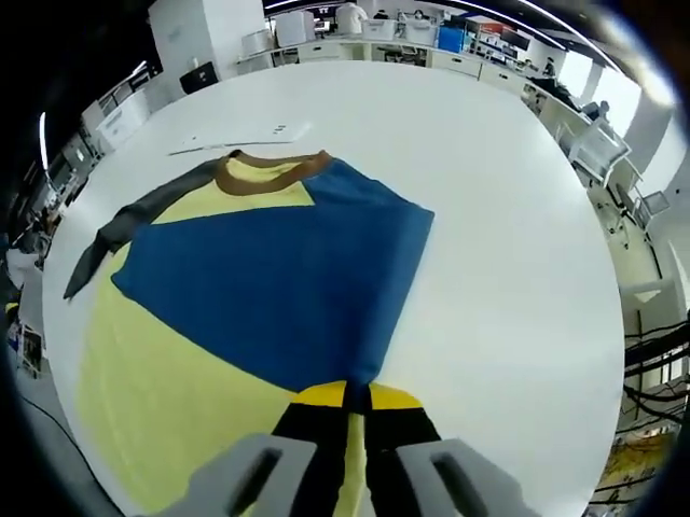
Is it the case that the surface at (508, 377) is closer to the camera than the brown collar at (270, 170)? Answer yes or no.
Yes
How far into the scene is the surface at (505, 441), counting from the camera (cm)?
9.4 cm
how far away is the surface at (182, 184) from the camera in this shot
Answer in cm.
20.8 cm
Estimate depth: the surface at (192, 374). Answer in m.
0.119 m
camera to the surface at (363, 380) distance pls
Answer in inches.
4.4 in
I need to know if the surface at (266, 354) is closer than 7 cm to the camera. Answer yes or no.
No
